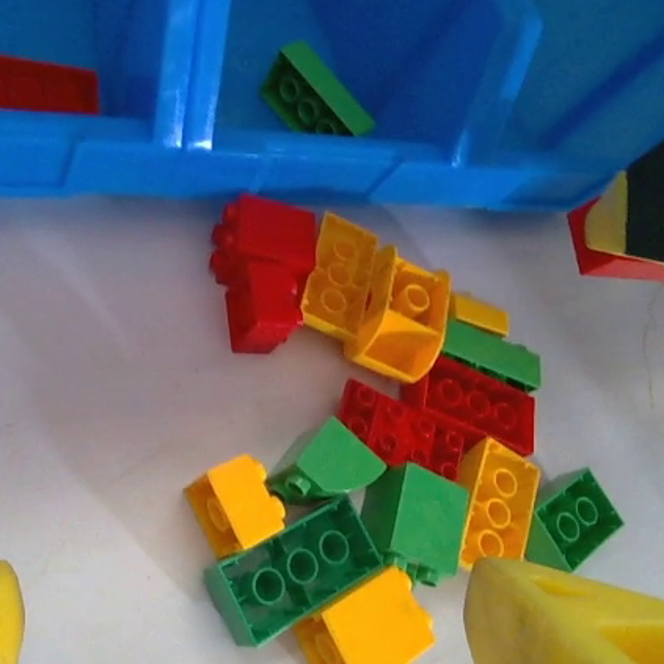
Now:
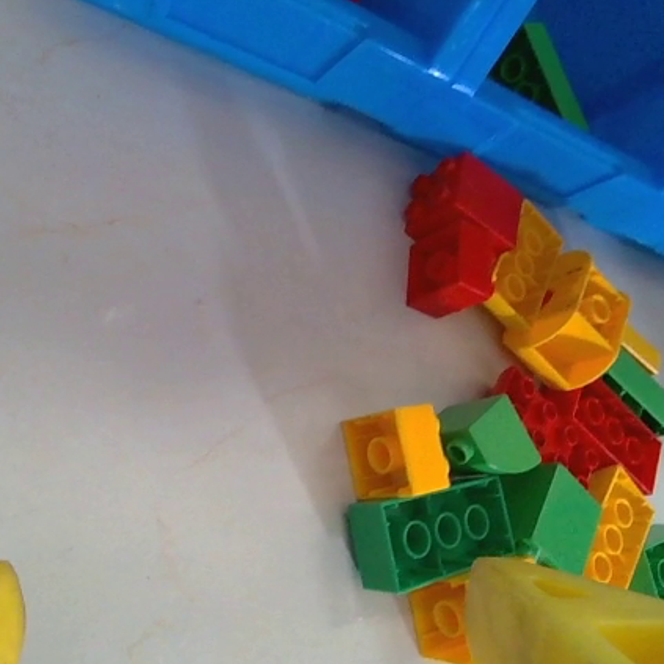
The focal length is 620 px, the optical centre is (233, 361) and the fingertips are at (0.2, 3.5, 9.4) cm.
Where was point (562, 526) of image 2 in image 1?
[422, 523]
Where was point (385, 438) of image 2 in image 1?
[213, 499]
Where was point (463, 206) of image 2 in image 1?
[248, 247]
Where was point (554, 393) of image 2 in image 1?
[404, 387]
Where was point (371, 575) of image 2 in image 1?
[237, 632]
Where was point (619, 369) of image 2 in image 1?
[464, 344]
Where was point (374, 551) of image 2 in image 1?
[231, 609]
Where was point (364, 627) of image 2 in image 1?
out of view
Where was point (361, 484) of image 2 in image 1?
[215, 543]
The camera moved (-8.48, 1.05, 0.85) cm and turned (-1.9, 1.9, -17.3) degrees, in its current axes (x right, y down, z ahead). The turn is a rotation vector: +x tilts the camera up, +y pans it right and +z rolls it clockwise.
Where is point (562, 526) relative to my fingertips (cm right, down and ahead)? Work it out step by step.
In image 1: (422, 523)
Lens distortion: small
Without the rotation = (422, 523) rotated by (1.9, -1.9, 17.3) degrees = (346, 545)
Shift in x = 346 - 562 = -216 px
Pixels from centre = 346 - 233 = 113 px
Depth = (focal length * move right - pixels from centre * move ahead) / shift = (620 * (-8.48) - 113 * 0.85) / (-216) = (-5257.6 - 96.05) / (-216) = -5353.65 / (-216) = 24.8 cm
Right of the camera: about 13.3 cm
Down from the camera: about 6.7 cm
From the fingertips = (right, down, depth) - fingertips = (13.3, 6.7, 24.8) - (0.2, 3.5, 9.4) = (13.1, 3.2, 15.4) cm
If I closed now, would that point be between the fingertips? no
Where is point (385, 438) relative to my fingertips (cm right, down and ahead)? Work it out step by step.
In image 1: (213, 499)
Lens distortion: small
Without the rotation = (213, 499) rotated by (1.9, -1.9, 17.3) degrees = (156, 463)
Shift in x = 156 - 385 = -229 px
Pixels from centre = 156 - 233 = -77 px
Depth = (focal length * move right - pixels from centre * move ahead) / shift = (620 * (-8.48) - (-77) * 0.85) / (-229) = (-5257.6 - (-65.45)) / (-229) = -5192.15 / (-229) = 22.7 cm
Right of the camera = (x - centre x) * depth / focal length = (385 - 233) * 22.7 / 620 = 5.6 cm
Down from the camera = (y - centre y) * depth / focal length = (438 - 361) * 22.7 / 620 = 2.8 cm
From the fingertips = (right, down, depth) - fingertips = (5.6, 2.8, 22.7) - (0.2, 3.5, 9.4) = (5.4, -0.7, 13.3) cm
If I closed now, would that point be between the fingertips? no
